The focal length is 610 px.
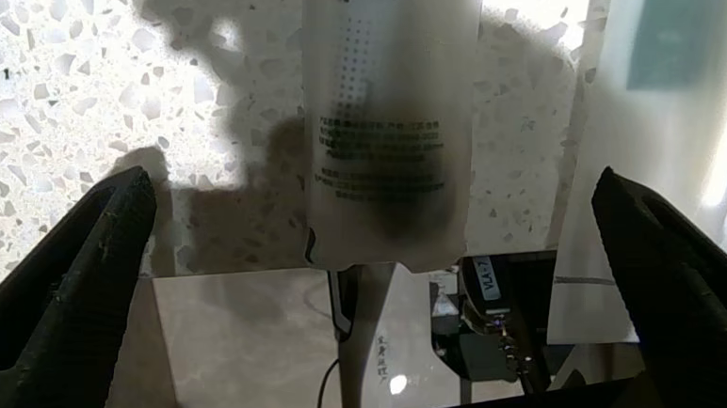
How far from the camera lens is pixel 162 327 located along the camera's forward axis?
110.9cm

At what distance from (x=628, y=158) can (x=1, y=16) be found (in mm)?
136

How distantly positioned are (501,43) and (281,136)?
51mm

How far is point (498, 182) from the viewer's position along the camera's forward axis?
14.4 centimetres

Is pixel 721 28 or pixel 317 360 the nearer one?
pixel 721 28

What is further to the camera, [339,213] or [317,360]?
[317,360]

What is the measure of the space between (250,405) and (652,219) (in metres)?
1.18

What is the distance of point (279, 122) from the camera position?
0.14 m

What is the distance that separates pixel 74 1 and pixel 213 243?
0.199 ft

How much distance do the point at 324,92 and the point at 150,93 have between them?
3.9cm

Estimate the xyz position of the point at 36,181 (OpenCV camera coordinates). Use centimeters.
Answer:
(-7.6, -0.5, 13.8)

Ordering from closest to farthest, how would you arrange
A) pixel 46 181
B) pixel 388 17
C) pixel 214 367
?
pixel 388 17, pixel 46 181, pixel 214 367

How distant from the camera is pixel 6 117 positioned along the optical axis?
13.3 centimetres

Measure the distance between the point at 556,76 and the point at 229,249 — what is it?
8.4cm

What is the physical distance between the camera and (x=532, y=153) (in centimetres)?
14.2

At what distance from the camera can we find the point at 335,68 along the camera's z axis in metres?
0.12

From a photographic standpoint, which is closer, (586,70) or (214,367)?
(586,70)

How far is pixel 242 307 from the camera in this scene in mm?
1098

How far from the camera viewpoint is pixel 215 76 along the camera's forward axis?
0.435 feet

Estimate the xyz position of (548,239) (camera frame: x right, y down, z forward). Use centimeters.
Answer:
(4.4, 0.9, 15.0)

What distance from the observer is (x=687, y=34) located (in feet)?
0.42

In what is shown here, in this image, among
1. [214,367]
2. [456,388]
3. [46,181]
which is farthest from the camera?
[214,367]

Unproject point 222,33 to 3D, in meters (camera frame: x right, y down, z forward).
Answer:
(-0.030, -0.036, 0.130)
